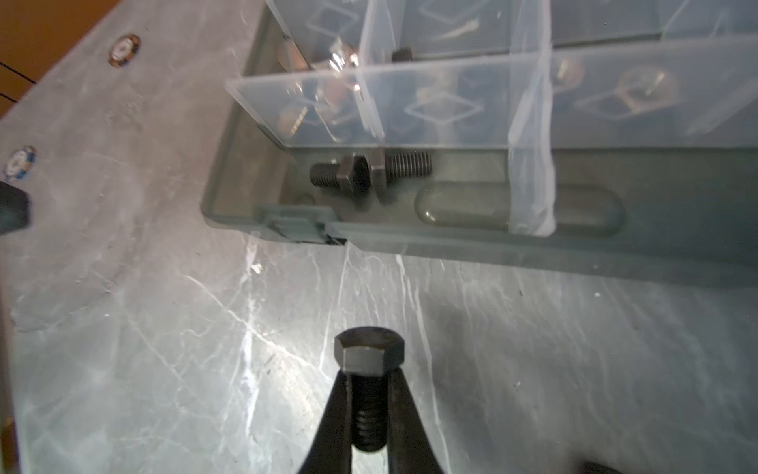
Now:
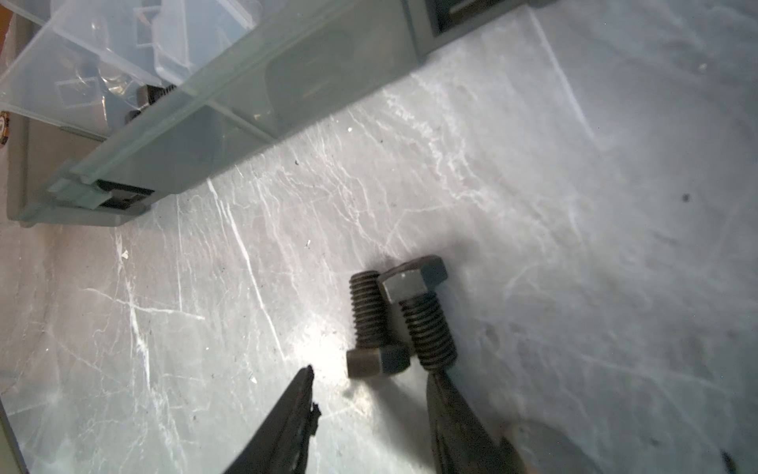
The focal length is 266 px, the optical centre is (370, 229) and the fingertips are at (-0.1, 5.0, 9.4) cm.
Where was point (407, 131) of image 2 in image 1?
[670, 335]
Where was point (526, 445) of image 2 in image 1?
out of view
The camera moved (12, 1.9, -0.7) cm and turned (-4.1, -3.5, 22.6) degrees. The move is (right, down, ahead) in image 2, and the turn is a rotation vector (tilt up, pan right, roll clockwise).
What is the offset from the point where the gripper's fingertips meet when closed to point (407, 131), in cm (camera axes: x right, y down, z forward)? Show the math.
In image 1: (670, 335)
Lens distortion: small
With the camera's turn undone = (670, 335) rotated by (4.1, 3.5, -22.6) degrees = (722, 188)
Parallax in x = 722 - 407 = 315 px
Pixels from centre = 722 - 370 = 352 px
Depth = (focal length * move right - pixels from centre * move ahead) / parallax = (266 * 12 - 352 * (-0.7)) / 315 = (3192 - (-246.4)) / 315 = 3438.4 / 315 = 10.9 cm
Right of the camera ≈ 1.5 cm
Down from the camera ≈ -3.8 cm
Offset = (right, down, depth) - fingertips = (1.5, -3.8, 10.9) - (-0.1, 5.0, 9.4) = (1.6, -8.8, 1.5) cm
Would the fingertips close on that exact spot? no
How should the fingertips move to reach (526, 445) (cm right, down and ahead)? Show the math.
In image 1: out of view, so can't triangulate
Depth by eye ≈ 7.4 cm
Right of the camera ≈ 4.4 cm
Down from the camera ≈ 5.7 cm
Offset = (right, down, depth) - fingertips = (4.4, 5.7, 7.4) - (-0.1, 5.0, 9.4) = (4.5, 0.7, -2.0) cm
Would the fingertips close on that exact spot? maybe
